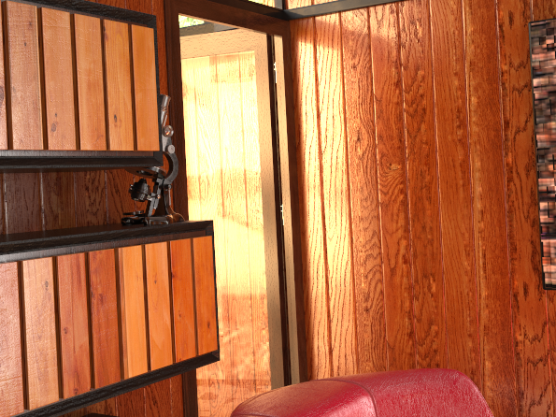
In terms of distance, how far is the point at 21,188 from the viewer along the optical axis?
212 cm

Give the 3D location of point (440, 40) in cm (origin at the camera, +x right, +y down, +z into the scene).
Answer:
(57, -59, 289)

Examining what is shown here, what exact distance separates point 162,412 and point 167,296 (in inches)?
23.9

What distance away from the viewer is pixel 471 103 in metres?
2.84

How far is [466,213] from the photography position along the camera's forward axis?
9.44ft

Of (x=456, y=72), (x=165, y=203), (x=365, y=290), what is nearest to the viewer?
(x=165, y=203)

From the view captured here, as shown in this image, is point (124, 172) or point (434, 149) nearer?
point (124, 172)

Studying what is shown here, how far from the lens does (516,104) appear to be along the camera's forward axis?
276 centimetres

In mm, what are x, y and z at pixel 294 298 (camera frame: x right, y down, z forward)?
(65, 346, 3206)

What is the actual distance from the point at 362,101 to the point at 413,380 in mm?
1770

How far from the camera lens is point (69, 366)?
1.83 meters

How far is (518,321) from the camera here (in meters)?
2.80

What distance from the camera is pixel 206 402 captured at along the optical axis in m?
3.40

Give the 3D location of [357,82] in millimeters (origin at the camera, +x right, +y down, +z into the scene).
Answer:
(297, -470, 3077)

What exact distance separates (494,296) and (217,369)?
3.85 feet

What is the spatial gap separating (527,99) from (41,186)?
5.20 ft

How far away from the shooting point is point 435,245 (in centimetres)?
294

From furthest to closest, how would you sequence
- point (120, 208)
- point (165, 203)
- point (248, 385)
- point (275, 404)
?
point (248, 385), point (120, 208), point (165, 203), point (275, 404)

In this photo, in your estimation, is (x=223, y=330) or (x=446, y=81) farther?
(x=223, y=330)

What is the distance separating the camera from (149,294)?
2.05 m

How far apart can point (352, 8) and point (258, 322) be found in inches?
49.8

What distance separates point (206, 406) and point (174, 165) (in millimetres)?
1438

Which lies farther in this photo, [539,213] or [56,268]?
[539,213]
